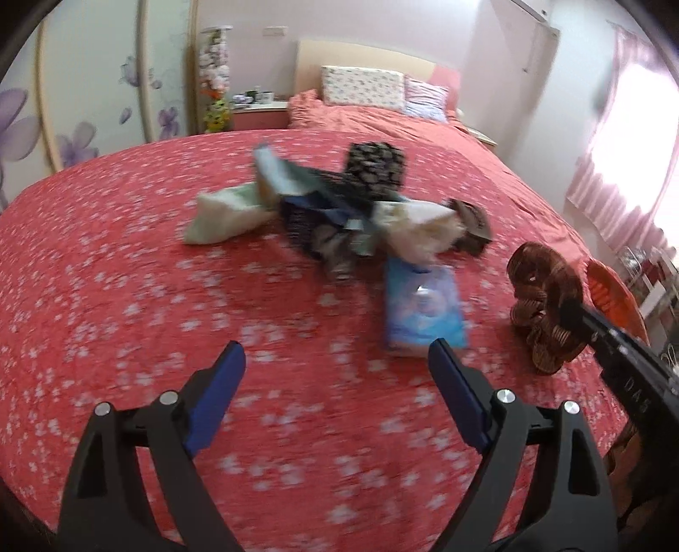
Taking depth into account, the surface at 453,463 and the blue pack at 420,306 are 0.102 m apart.
The surface at 279,409 lies at roughly 0.126 m from the camera.
The surface at 303,118 sits deeper in the scene than the blue pack at 420,306, by 1.126 m.
From the viewpoint of this photo, the surface at 397,325 is 0.150 m away.
From the surface at 279,409 to the surface at 397,325 it is 0.082 m.
